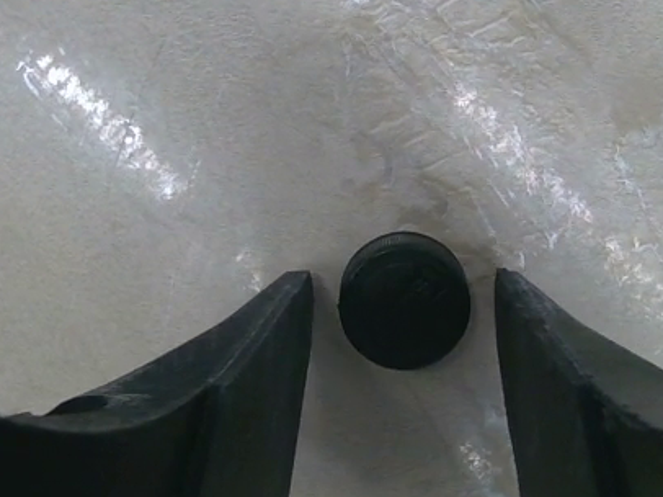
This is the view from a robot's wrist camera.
Input: distance from camera to the point at 82,15?
Output: About 14.6cm
Input: How far into the scene is the point at 103,234, counting from the camera?
Output: About 15.6cm
Input: Tell me how far into the scene the point at 366,242 sits, measured from the camera.
Output: About 15.0cm
Input: Is the point at 311,319 less than 8cm out from the lens?
Output: No
Input: What is the Euclidean distance between the point at 366,242 and the point at 449,59?
Output: About 4.6cm
Input: Along the viewing direction, how far away is the point at 281,170?
Output: About 14.9cm
